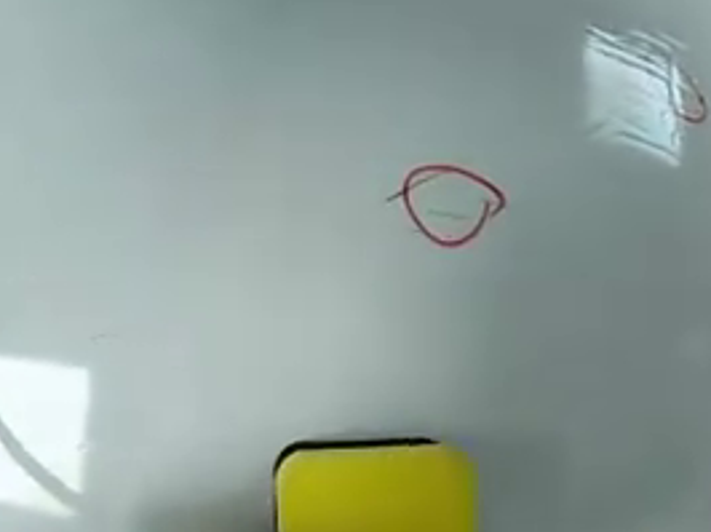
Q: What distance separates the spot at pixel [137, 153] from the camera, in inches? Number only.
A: 6.2
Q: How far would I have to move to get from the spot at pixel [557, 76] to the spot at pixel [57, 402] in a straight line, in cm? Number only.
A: 19.5
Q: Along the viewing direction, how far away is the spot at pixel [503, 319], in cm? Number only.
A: 16.6
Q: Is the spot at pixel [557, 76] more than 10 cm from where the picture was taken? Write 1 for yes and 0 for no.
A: 1
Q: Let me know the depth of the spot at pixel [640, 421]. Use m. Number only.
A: 0.167
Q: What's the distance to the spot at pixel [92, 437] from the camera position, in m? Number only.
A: 0.141
